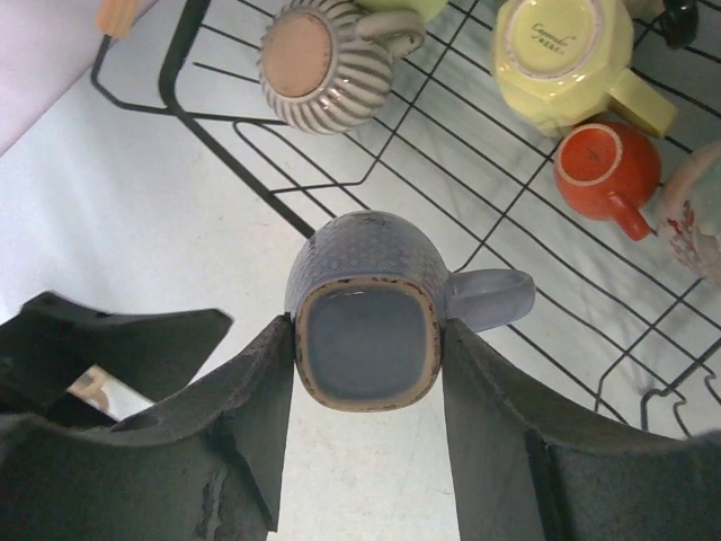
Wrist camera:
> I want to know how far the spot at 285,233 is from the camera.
49.5 cm
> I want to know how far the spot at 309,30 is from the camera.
34.0 cm
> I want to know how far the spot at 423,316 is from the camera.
13.7 cm
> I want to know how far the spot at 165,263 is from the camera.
58.1 cm
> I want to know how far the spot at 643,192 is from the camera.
29.5 cm
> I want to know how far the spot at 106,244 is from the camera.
62.5 cm
